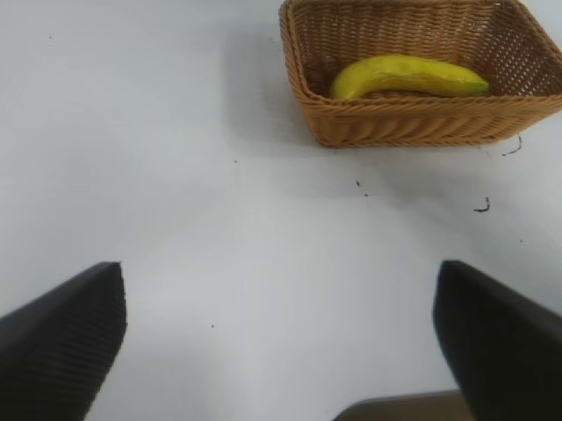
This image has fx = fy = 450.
Q: Let me know the depth of pixel 153,215. Give it in metres.
A: About 0.374 m
Q: Could you estimate how far pixel 282,200 is from the camera? Give it in metres.
A: About 0.394 m
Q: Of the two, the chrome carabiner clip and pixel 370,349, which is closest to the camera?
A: Chrome carabiner clip not found
Q: At which pixel can you see the banana, and how far away, in metres?
A: 408,76, 0.444 m
